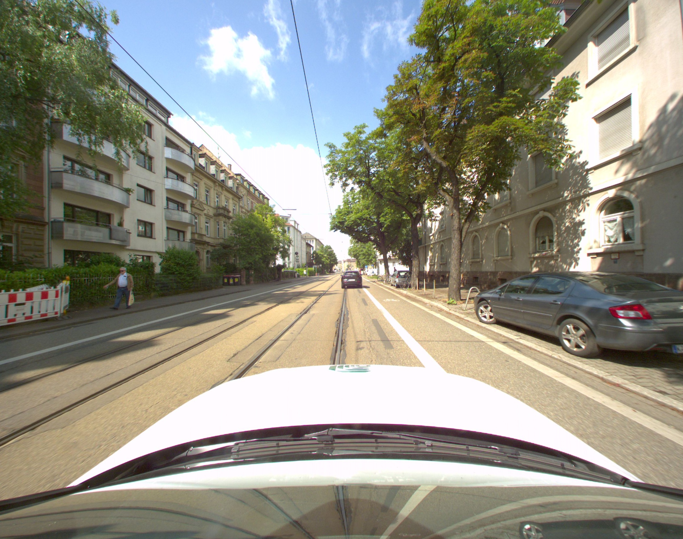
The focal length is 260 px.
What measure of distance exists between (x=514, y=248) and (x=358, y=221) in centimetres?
1816

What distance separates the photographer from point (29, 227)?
546 inches

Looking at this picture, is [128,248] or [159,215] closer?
[128,248]

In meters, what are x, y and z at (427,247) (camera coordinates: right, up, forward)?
(8.96, 2.29, 28.38)

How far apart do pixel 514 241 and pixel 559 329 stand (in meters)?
10.1

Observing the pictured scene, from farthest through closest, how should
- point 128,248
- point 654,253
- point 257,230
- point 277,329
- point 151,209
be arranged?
point 257,230 → point 151,209 → point 128,248 → point 654,253 → point 277,329

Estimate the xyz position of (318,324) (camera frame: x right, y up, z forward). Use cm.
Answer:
(-79, -160, 738)

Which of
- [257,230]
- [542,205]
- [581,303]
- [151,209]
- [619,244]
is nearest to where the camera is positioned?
[581,303]

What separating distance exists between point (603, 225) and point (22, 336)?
18.0 metres

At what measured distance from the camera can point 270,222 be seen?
109ft

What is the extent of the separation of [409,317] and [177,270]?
16.1 meters

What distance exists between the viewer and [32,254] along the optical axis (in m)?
13.9

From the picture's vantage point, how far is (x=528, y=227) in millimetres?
12434

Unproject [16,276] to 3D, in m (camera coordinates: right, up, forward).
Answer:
(-11.21, -0.28, 8.70)

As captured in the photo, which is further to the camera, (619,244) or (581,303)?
(619,244)

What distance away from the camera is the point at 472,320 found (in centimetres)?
766

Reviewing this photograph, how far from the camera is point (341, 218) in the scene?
28534 mm

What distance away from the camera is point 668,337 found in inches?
145

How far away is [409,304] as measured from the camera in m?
11.4

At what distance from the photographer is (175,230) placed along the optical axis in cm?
2586

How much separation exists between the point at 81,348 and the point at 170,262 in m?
13.7

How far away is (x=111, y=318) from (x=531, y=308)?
503 inches

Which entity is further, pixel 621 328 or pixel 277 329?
pixel 277 329
